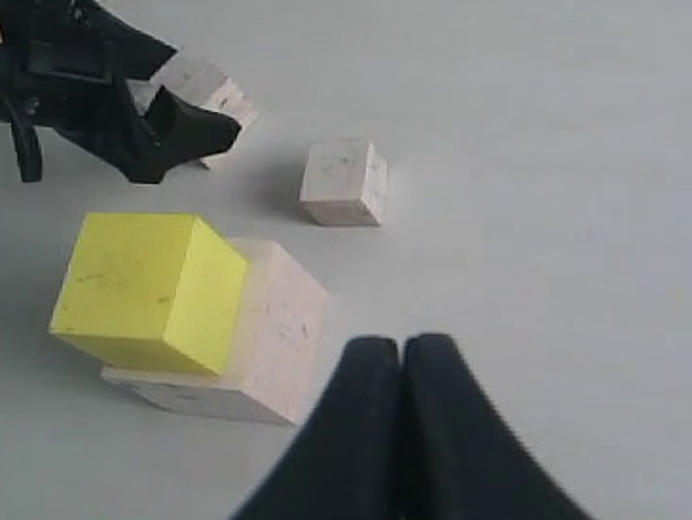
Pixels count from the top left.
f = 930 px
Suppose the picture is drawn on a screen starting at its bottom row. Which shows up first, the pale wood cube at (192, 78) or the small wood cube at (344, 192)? the small wood cube
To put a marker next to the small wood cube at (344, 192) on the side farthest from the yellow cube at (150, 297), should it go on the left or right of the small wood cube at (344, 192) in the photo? right
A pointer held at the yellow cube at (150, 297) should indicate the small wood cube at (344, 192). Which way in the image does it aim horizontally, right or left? right
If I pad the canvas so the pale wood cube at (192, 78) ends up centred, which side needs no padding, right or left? right
